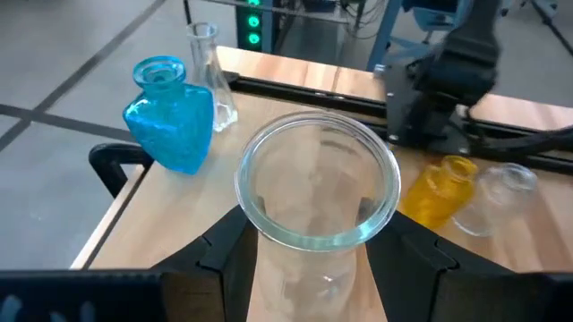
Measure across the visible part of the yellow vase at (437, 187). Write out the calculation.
True size ~ 5.7 cm
Opposite edges: (420, 174), (462, 206)
Apparent size = sqrt((462 - 420)**2 + (206 - 174)**2) = 53 px
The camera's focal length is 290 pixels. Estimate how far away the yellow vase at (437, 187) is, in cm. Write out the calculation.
Distance from the camera = focal length * true size / apparent size = 290 * 5.7 / 53 = 31.2 cm
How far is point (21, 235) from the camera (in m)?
1.151
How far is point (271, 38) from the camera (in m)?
1.562
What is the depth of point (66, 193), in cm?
127.8
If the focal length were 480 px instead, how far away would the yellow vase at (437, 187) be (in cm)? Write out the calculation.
Distance from the camera = focal length * true size / apparent size = 480 * 5.7 / 53 = 51.6 cm
